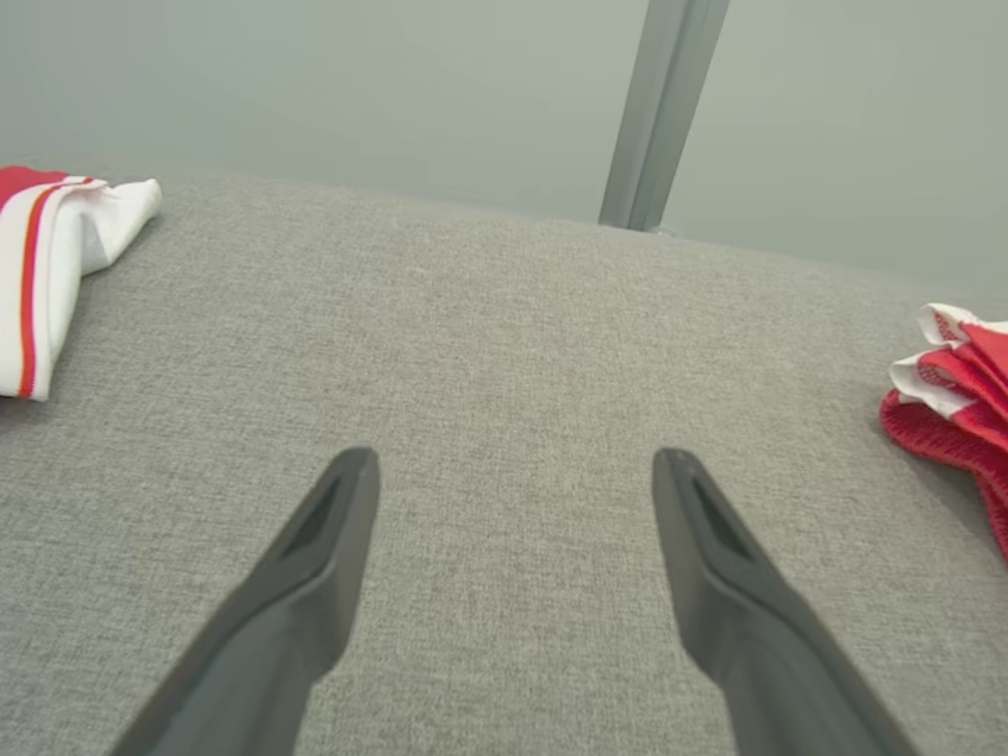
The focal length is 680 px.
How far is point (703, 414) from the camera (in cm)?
26.0
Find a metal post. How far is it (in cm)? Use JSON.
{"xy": [684, 18], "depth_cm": 61.5}
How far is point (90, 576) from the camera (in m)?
0.177
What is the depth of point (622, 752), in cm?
16.3
